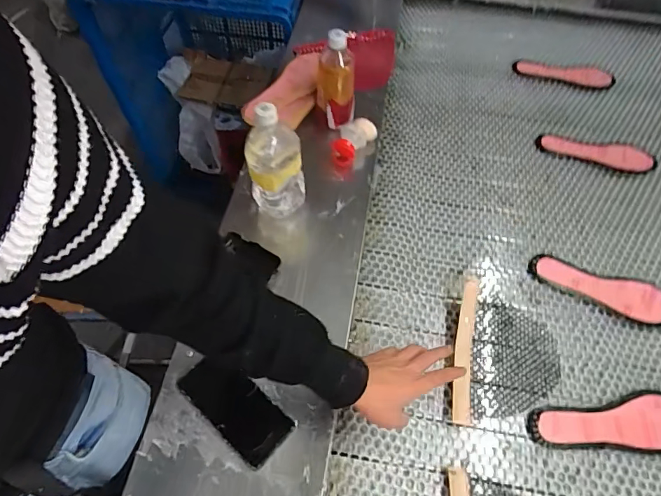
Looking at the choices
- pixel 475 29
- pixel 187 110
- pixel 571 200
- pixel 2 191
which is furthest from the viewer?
pixel 187 110

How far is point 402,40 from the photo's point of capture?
1.104 m

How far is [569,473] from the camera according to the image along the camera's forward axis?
23.09 inches

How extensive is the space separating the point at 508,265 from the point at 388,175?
0.279 metres

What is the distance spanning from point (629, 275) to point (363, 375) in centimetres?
55.8

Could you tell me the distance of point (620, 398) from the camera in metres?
0.632

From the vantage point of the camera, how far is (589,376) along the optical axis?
0.653 m

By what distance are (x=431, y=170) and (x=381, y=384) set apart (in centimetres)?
49.8

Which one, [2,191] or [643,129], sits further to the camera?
[643,129]

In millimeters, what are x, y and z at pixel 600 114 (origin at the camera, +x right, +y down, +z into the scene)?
(602, -297, 957)

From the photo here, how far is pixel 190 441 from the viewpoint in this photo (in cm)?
57.2

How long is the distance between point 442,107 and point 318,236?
445 mm

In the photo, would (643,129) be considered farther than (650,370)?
Yes

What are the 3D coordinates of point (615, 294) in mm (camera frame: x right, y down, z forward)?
(471, 77, 710)

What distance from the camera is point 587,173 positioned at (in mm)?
876

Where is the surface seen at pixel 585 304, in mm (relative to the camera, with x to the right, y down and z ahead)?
(420, 93, 708)

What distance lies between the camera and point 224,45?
5.309 ft

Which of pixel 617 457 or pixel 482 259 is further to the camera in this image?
pixel 482 259

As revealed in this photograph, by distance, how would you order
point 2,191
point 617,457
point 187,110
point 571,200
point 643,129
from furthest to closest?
1. point 187,110
2. point 643,129
3. point 571,200
4. point 617,457
5. point 2,191

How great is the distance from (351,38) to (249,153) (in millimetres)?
524

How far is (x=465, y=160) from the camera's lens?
87.7 centimetres

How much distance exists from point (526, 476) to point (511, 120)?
0.708 metres

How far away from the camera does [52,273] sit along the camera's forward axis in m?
0.233
